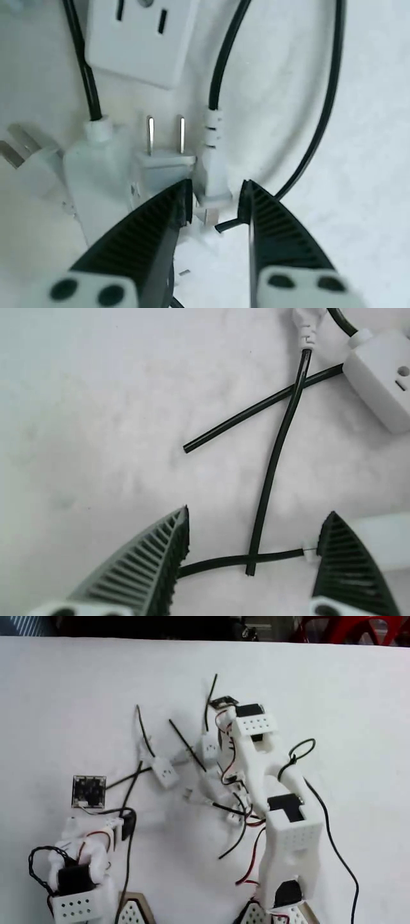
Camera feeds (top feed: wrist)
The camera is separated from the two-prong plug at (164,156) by 12 cm.
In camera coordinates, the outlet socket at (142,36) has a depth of 8 cm.
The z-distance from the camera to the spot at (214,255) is 17 cm.
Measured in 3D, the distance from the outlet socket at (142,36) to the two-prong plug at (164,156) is 5 cm.
